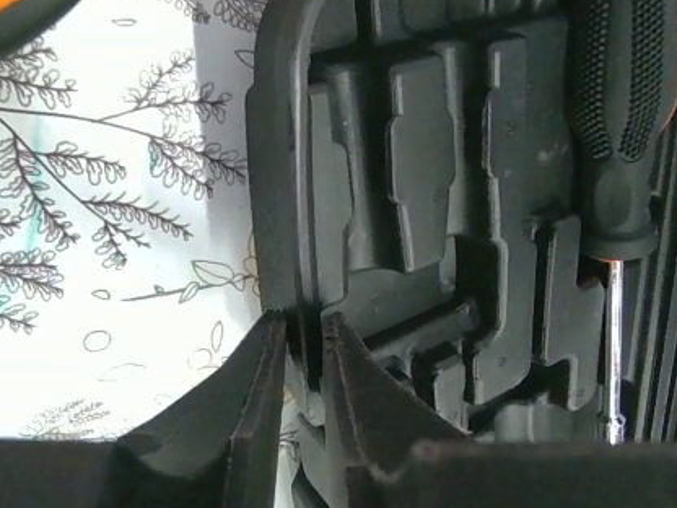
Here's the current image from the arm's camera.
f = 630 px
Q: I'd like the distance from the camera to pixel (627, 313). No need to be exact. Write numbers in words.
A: twenty-two centimetres
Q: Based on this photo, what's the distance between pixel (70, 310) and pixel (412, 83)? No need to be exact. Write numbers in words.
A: nine centimetres
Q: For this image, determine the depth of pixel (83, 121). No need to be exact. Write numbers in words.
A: thirteen centimetres
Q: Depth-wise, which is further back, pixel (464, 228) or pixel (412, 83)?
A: pixel (464, 228)
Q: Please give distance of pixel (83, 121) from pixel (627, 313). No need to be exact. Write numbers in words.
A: eighteen centimetres
